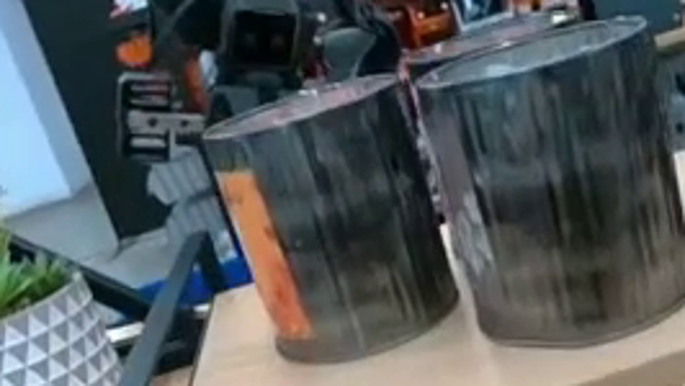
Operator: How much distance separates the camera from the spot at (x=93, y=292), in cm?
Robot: 73.0
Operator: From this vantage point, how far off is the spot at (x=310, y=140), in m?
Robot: 0.280
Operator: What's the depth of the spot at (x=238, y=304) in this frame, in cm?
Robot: 40.0
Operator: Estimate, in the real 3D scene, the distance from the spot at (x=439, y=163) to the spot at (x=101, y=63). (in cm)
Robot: 466.5
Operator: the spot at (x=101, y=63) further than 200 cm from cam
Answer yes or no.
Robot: Yes
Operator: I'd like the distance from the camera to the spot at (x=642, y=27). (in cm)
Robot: 24.9
